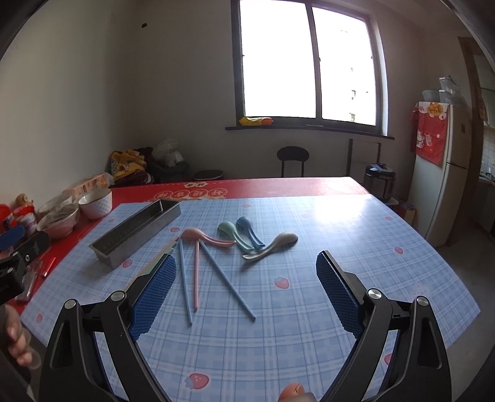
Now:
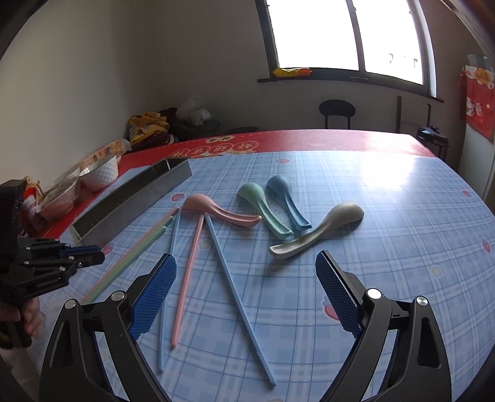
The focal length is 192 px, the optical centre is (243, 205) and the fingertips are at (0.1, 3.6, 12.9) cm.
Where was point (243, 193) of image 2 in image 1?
[221, 227]
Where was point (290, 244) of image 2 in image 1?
[253, 254]
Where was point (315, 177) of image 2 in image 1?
[268, 217]
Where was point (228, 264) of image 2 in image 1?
[219, 266]
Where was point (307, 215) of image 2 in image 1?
[262, 240]
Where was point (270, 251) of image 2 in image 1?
[243, 257]
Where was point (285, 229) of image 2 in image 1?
[250, 247]
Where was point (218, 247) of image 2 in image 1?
[212, 258]
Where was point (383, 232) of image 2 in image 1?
[309, 247]
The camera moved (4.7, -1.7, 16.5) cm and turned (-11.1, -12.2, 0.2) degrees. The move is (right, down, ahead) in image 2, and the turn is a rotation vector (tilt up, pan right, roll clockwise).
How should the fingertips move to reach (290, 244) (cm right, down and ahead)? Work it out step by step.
Match in image 1: (253, 254)
Lens distortion: small
Corrected for the turn = (253, 254) rotated by (11.1, 12.2, -0.2) degrees = (294, 217)
Shift in y = 217 − 244 = -27 px
Pixels from centre = 217 − 205 = 12 px
Depth = (focal length × move down − pixels from centre × move ahead) / shift = (192 × (-1.7) − 12 × 16.5) / (-27) = (-326.4 − 198) / (-27) = -524.4 / (-27) = 19.4 cm
Right of the camera ≈ 4.8 cm
Down from the camera ≈ 4.1 cm
From the fingertips = (right, down, depth) − fingertips = (4.8, 4.1, 19.4) − (0.1, 3.6, 12.9) = (4.7, 0.5, 6.5) cm
Between the fingers? no
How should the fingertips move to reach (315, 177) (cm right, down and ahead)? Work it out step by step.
Match in image 1: (268, 217)
Lens distortion: small
Corrected for the turn = (268, 217) rotated by (11.1, 12.2, -0.2) degrees = (312, 179)
Shift in x = 312 − 315 = -3 px, too small to triangulate
Depth by eye ≈ 31.8 cm
Right of the camera ≈ 12.5 cm
Down from the camera ≈ -4.9 cm
From the fingertips = (right, down, depth) − fingertips = (12.5, -4.9, 31.8) − (0.1, 3.6, 12.9) = (12.4, -8.5, 18.9) cm
Between the fingers? no
